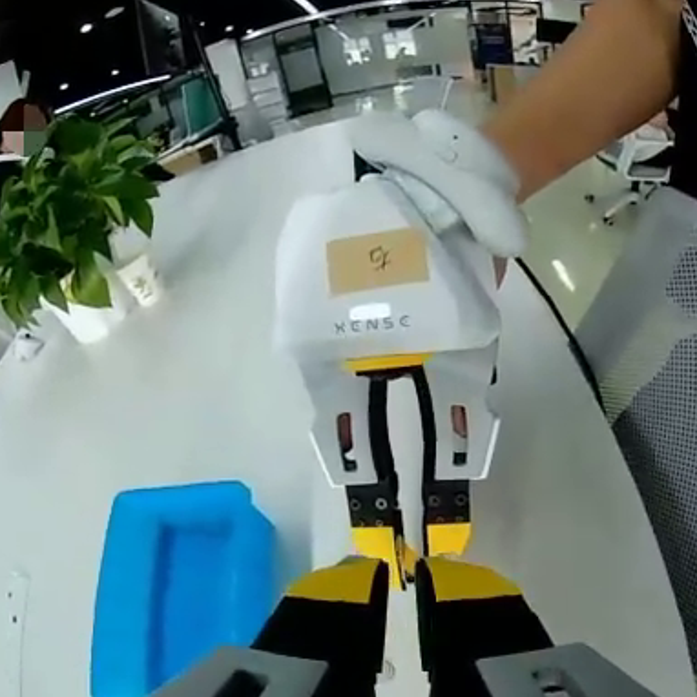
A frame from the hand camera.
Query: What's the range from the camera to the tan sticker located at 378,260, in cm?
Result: 9.4 centimeters.
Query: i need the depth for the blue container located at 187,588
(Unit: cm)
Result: 21.8 centimeters.
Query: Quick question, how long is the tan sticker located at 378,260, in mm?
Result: 25 millimeters.
